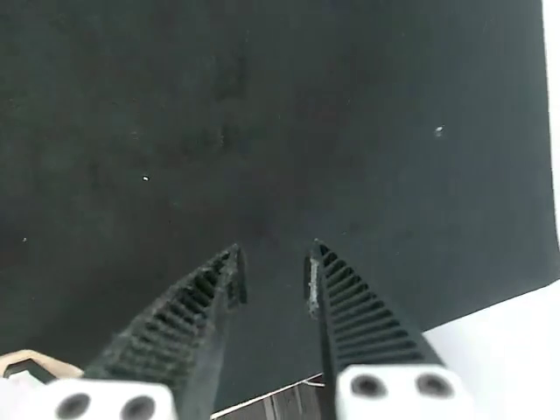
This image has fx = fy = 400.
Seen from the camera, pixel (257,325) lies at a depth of 0.30 m.
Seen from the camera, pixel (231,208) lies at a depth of 0.28 m.
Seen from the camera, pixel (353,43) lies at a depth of 0.29 m.
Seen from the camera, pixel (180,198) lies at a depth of 0.26 m.
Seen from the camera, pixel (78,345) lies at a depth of 0.25 m.
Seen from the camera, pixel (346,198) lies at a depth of 0.31 m.
